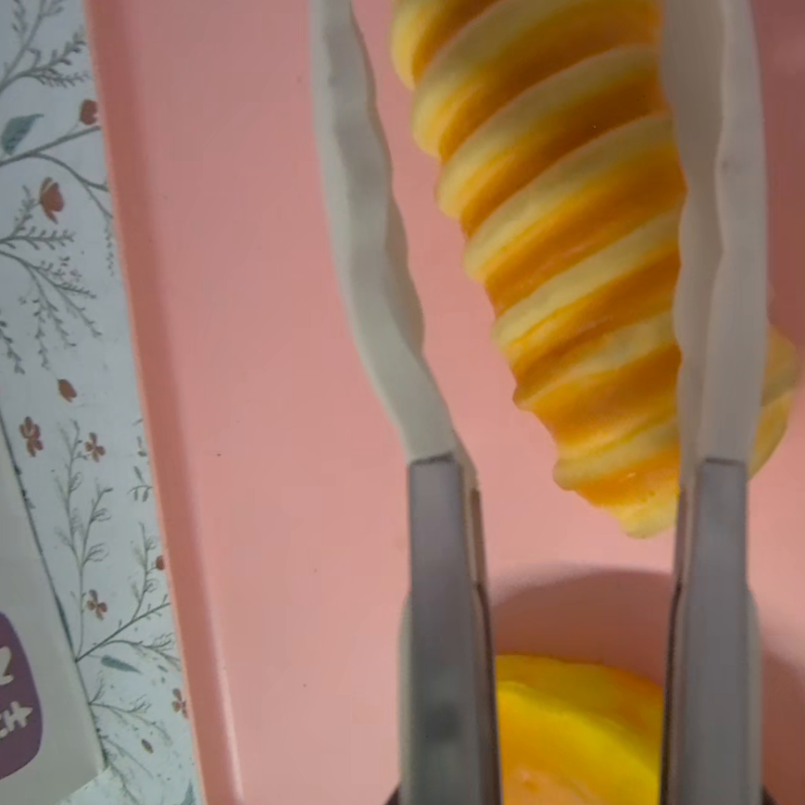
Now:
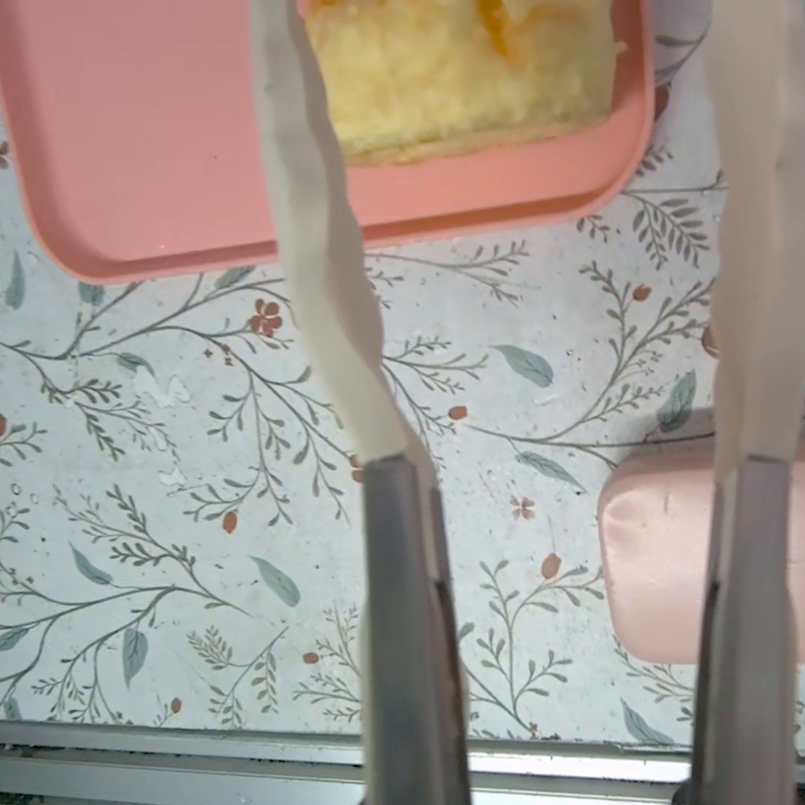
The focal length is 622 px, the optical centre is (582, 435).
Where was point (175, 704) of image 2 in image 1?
out of view
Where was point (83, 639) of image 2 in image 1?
out of view
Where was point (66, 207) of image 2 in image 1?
[239, 789]
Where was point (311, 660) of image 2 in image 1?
out of view
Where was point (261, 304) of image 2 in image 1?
out of view
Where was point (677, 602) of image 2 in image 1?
out of view
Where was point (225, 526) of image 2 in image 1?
out of view
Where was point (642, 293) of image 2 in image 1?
out of view
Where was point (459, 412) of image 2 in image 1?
out of view
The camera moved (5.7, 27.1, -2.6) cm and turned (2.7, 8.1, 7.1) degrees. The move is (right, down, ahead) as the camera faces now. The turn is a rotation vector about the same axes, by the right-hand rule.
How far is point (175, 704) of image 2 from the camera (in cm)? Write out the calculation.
In image 1: out of view, so can't triangulate
Depth by eye ≈ 31.6 cm
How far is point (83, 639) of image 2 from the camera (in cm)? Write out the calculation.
In image 1: out of view, so can't triangulate
Depth by eye ≈ 32.1 cm
